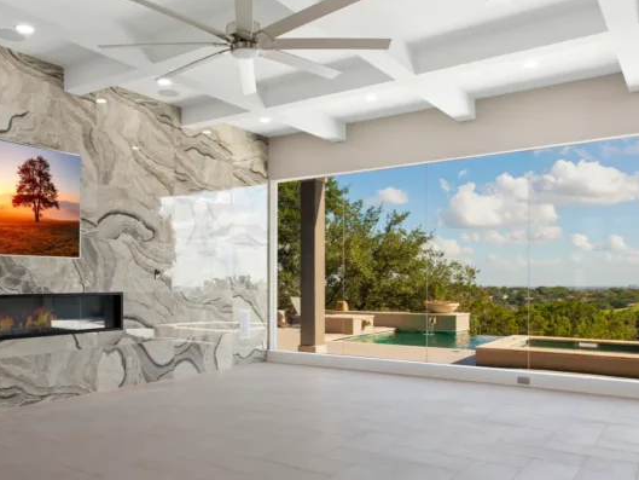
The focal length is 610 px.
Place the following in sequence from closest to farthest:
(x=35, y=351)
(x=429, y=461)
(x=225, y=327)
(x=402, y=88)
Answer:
(x=429, y=461)
(x=35, y=351)
(x=402, y=88)
(x=225, y=327)

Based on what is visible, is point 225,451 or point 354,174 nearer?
point 225,451

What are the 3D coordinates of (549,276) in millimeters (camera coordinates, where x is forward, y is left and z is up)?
(7330, -2575, -439)

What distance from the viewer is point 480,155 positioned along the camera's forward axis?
7.60 meters

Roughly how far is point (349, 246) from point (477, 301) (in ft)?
6.60

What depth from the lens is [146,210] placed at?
6.95 meters

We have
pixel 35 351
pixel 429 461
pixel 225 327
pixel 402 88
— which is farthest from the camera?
pixel 225 327

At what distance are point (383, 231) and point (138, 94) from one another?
145 inches

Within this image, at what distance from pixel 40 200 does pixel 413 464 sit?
165 inches

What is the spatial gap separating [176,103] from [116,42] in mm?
2172

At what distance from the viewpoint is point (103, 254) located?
634 centimetres

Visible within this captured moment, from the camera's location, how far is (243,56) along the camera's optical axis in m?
4.15

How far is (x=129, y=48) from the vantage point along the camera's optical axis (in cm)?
529

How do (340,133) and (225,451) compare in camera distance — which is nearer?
(225,451)

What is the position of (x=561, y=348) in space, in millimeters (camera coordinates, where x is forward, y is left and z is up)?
(7180, -2682, -1248)

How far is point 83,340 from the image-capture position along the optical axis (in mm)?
6037

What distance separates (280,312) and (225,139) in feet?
8.90

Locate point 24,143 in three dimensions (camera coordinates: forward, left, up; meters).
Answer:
(5.62, 2.82, 0.93)

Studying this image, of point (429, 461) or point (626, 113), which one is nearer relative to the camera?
point (429, 461)

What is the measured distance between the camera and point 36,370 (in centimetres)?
553

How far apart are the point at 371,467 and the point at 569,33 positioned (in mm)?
3824

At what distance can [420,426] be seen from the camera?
498cm

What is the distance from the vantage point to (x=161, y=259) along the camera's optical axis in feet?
23.3
